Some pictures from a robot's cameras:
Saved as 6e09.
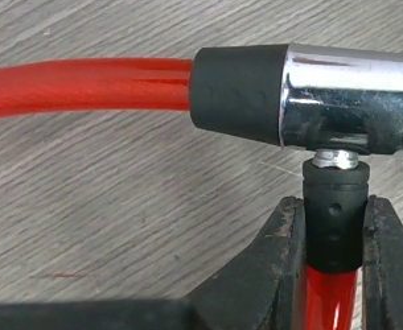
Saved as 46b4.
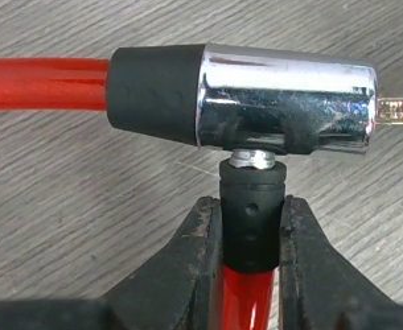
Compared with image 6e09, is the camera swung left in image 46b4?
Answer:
No.
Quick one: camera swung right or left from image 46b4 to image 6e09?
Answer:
Left.
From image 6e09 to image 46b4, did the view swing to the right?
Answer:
Yes.
